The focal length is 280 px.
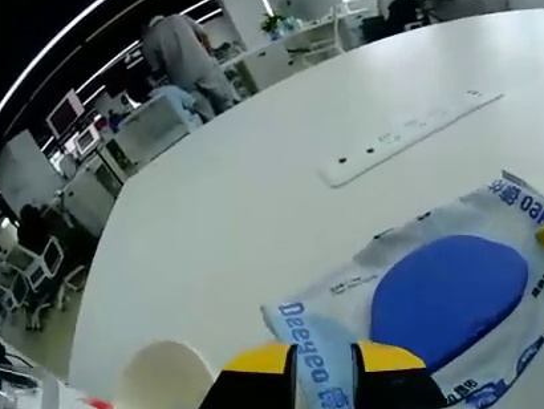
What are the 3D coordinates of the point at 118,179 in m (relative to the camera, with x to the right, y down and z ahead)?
(-1.894, -0.328, 3.080)

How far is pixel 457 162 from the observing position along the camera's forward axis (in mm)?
227

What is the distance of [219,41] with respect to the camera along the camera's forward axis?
16.134 feet

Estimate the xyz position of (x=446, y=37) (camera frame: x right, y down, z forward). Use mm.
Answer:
(456, -482, 569)

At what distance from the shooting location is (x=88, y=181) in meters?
2.745

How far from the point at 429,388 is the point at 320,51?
9.426 feet

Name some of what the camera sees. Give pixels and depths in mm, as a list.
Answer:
- long white power strip (414, 136): 291 mm
- white paper cup (158, 385): 118 mm

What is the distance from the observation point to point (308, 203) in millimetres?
286

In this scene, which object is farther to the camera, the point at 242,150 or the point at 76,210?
the point at 76,210

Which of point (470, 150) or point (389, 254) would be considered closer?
point (389, 254)

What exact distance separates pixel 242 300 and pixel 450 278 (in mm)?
166

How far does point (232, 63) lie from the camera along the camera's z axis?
268.3cm

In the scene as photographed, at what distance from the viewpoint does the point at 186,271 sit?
30.2 cm

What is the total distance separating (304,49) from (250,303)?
321.8cm

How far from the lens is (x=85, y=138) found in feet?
8.528

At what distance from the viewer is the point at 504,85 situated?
289 millimetres

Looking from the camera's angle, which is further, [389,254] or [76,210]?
[76,210]

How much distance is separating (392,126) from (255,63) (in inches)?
107.07
